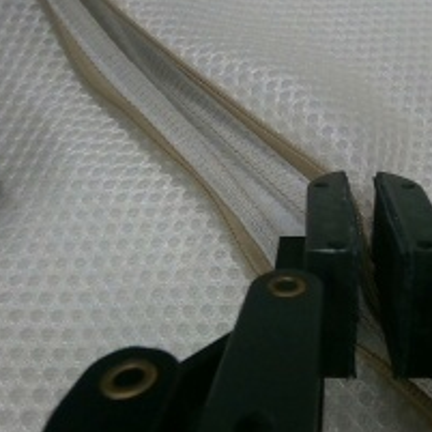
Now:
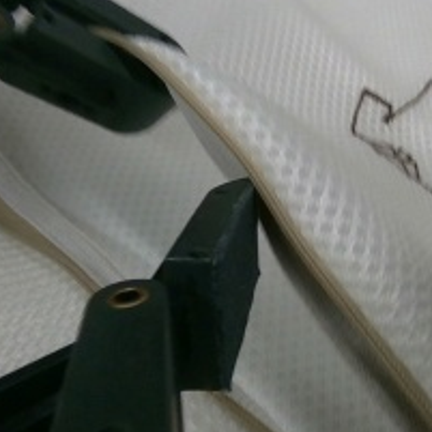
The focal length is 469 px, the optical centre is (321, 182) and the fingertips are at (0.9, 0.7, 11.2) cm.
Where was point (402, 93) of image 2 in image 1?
out of view
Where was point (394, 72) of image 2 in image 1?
out of view
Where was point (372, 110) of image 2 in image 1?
out of view
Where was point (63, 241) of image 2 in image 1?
[179, 143]
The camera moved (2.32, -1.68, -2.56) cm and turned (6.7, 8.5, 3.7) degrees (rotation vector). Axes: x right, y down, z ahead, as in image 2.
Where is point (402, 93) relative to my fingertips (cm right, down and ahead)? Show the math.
Match in image 1: out of view, so can't triangulate
Depth ≈ 20.3 cm
Right of the camera = (x − centre x) × depth ÷ focal length = (402 − 321) × 20.3 ÷ 469 = 3.5 cm
Down from the camera = (y − centre y) × depth ÷ focal length = (93 − 182) × 20.3 ÷ 469 = -3.9 cm
From the fingertips = (right, down, depth) − fingertips = (3.5, -3.9, 20.3) − (0.9, 0.7, 11.2) = (2.6, -4.6, 9.1) cm
Between the fingers? no
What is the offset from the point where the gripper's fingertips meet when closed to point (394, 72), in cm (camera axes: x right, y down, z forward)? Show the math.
Match in image 1: out of view, so can't triangulate
Depth ≈ 21.1 cm
Right of the camera = (x − centre x) × depth ÷ focal length = (394 − 321) × 21.1 ÷ 469 = 3.3 cm
Down from the camera = (y − centre y) × depth ÷ focal length = (72 − 182) × 21.1 ÷ 469 = -4.9 cm
From the fingertips = (right, down, depth) − fingertips = (3.3, -4.9, 21.1) − (0.9, 0.7, 11.2) = (2.4, -5.6, 9.9) cm
Between the fingers? no
